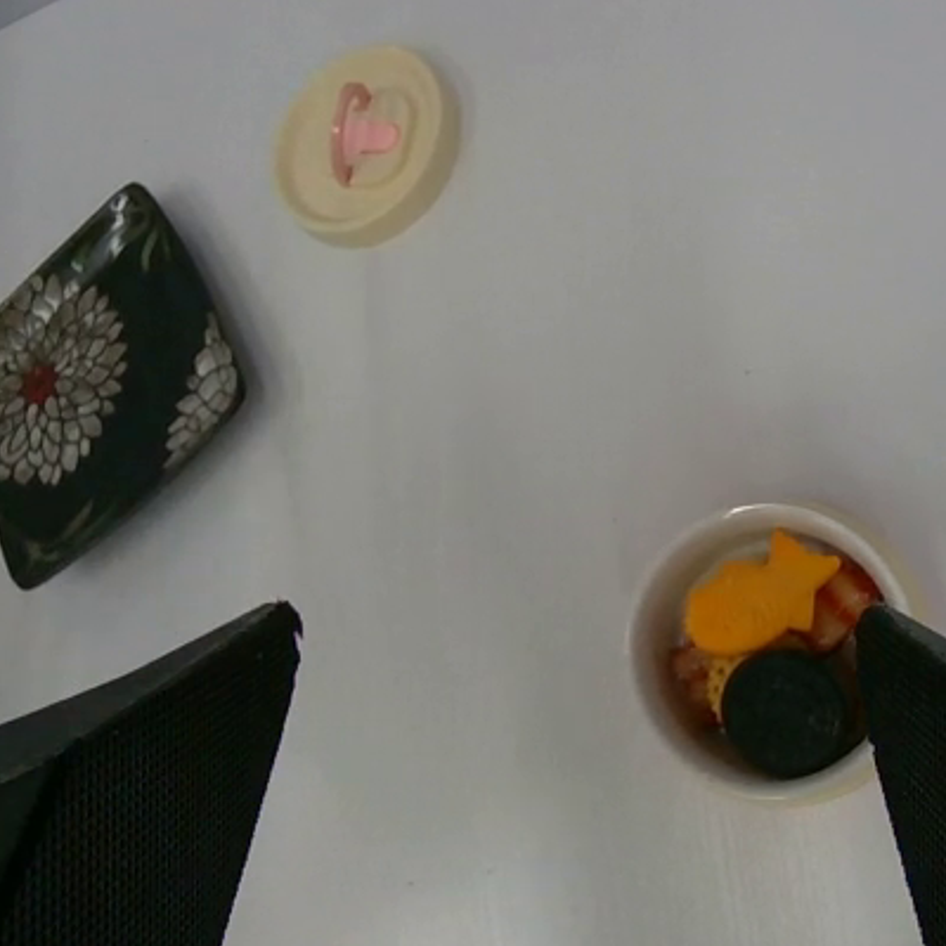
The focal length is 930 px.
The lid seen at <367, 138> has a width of 111 mm.
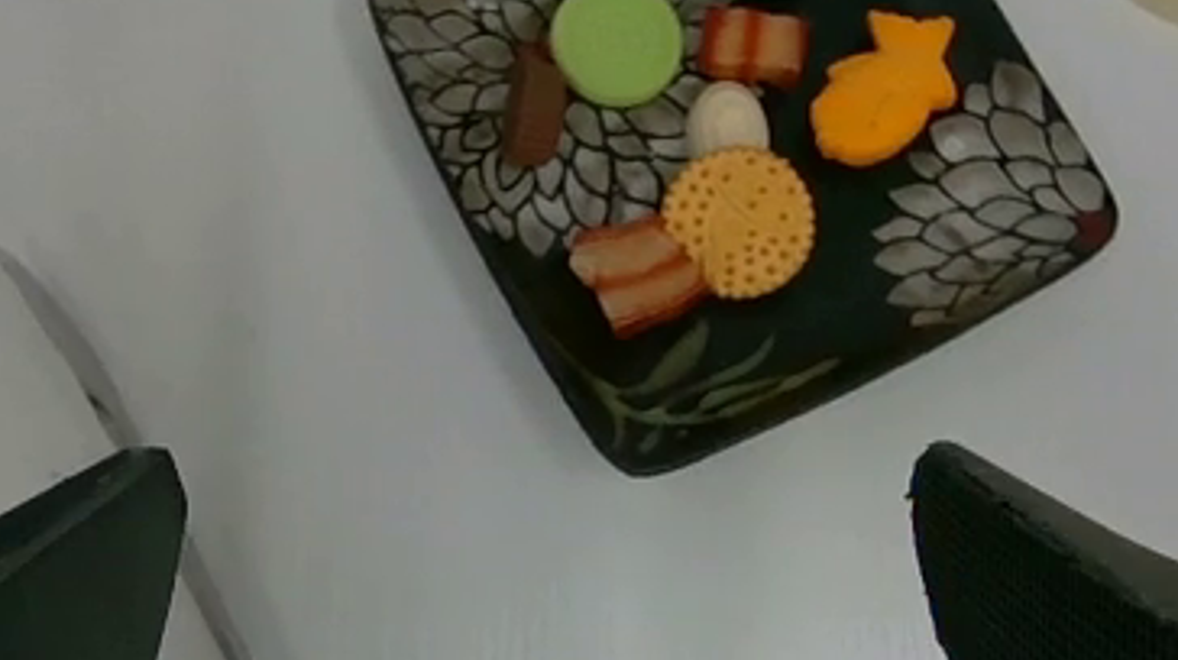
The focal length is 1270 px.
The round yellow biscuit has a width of 41 mm.
